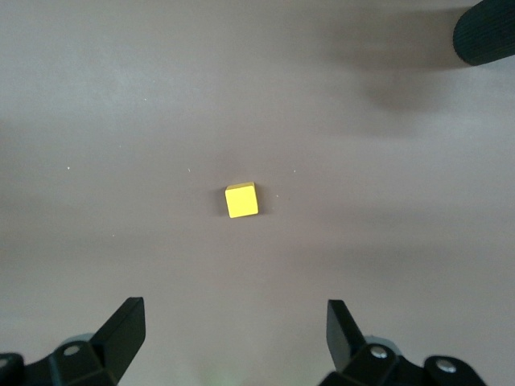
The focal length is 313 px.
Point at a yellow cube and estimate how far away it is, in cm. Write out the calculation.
Position in the image: (241, 199)
Edge pixels: (239, 184), (244, 216)
Size in pixels = √((244 − 239)² + (216 − 184)²) = 32 px
True size ≈ 5.5 cm
Depth = focal length × true size ÷ size in pixels = 313 × 5.5 ÷ 32 = 53.8 cm
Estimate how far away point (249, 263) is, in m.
0.60
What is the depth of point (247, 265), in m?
0.60
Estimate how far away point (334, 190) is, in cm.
57.6
